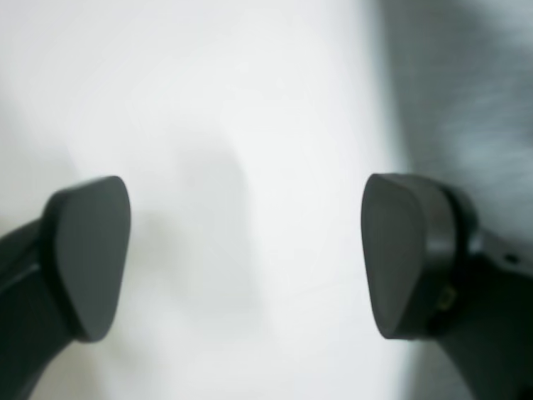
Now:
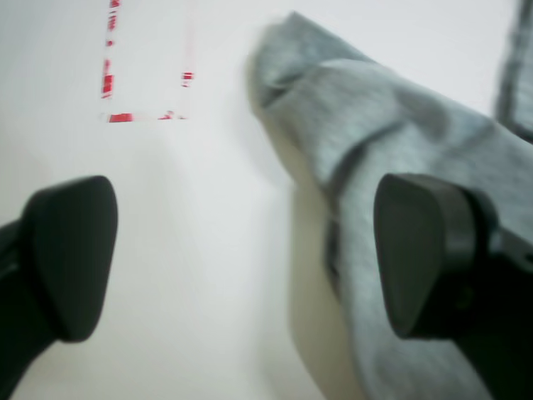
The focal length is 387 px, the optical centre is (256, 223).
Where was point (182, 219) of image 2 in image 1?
out of view
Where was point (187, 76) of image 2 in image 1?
out of view
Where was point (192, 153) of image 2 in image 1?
out of view
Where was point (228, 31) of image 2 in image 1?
out of view
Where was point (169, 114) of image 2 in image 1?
out of view
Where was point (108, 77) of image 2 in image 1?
out of view
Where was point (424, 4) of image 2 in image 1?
out of view
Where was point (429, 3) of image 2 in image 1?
out of view
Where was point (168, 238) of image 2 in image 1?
out of view
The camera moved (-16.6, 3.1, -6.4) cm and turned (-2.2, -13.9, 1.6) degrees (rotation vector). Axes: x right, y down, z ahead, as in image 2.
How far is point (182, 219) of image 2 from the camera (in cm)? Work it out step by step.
In image 1: out of view, so can't triangulate
Depth: about 30.0 cm
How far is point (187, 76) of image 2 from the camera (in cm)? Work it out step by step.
In image 1: out of view, so can't triangulate
Depth: about 34.1 cm
